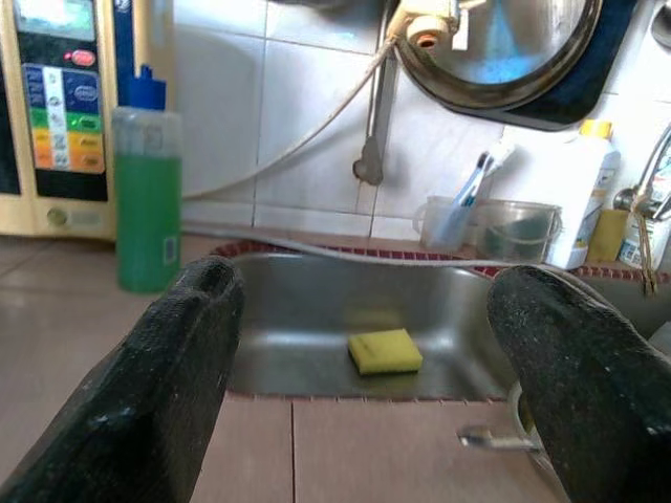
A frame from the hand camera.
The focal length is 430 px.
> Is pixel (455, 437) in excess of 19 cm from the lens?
Yes.
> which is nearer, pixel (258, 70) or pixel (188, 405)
Pixel (188, 405).
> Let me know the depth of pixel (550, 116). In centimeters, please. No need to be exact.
64 cm.
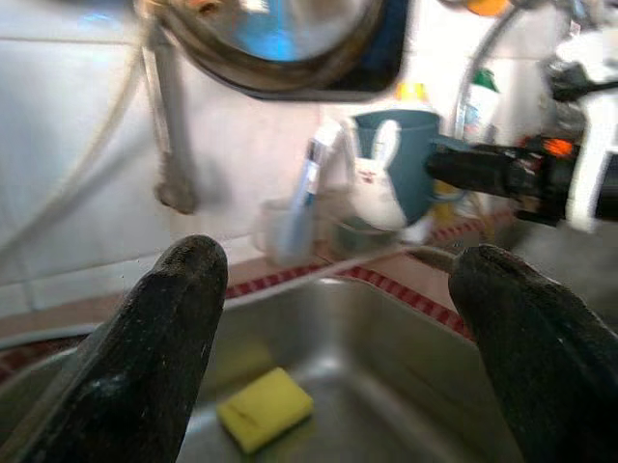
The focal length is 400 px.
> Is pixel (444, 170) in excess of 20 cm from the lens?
Yes.
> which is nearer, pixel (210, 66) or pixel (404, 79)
Pixel (210, 66).
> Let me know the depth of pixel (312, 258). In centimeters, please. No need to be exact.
52 cm.
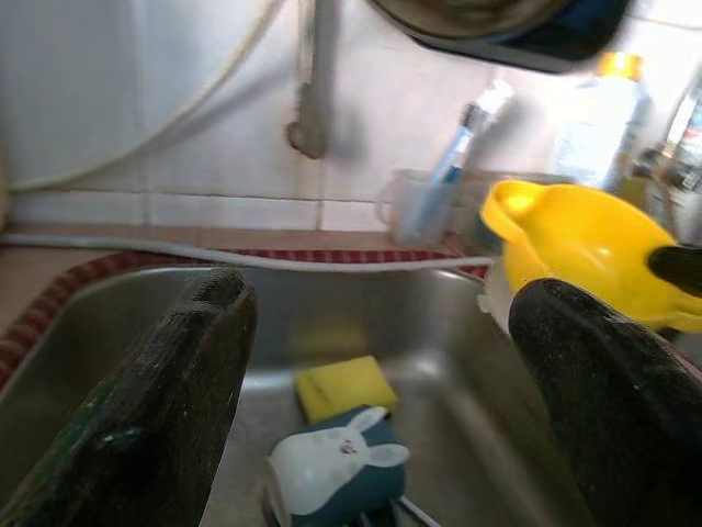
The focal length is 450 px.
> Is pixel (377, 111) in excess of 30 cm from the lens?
Yes.
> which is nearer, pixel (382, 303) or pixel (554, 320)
Pixel (554, 320).
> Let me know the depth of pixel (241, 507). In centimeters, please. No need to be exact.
37 cm.
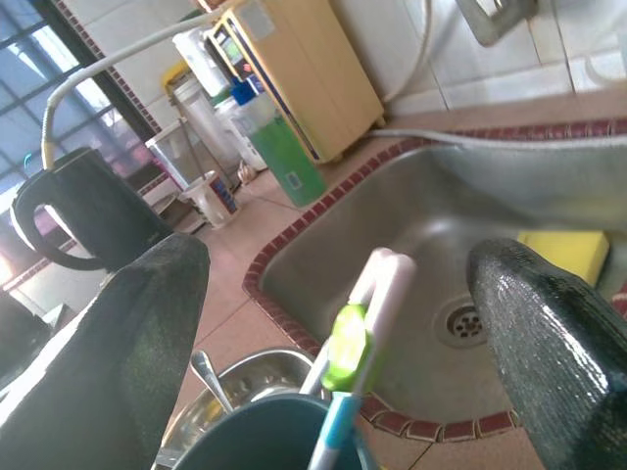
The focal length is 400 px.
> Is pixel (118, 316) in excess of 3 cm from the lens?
Yes.
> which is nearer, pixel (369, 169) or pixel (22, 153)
Pixel (369, 169).
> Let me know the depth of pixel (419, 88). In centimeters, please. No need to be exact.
62 cm.
